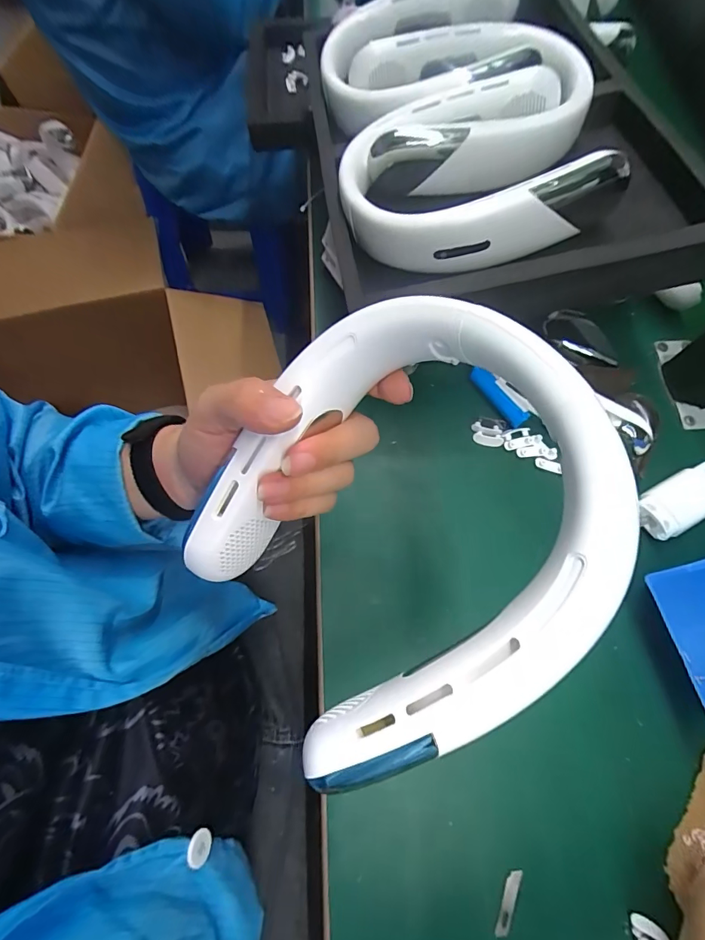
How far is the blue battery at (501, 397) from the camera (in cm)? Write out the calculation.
Edge pixels: (473, 367), (526, 422)
Real size ≈ 7.2 cm
Size in pixels = √((526 − 473)² + (422 − 367)²) = 76 px
Focal length ≈ 420 px
Distance from the camera = focal length × real size / size in pixels = 420 × 7.2 / 76 = 39.8 cm
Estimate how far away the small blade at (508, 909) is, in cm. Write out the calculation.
Edge pixels: (516, 869), (500, 939)
Real size ≈ 4.7 cm
Size in pixels = √((516 − 500)² + (939 − 869)²) = 72 px
Distance from the camera = focal length × real size / size in pixels = 420 × 4.7 / 72 = 27.4 cm
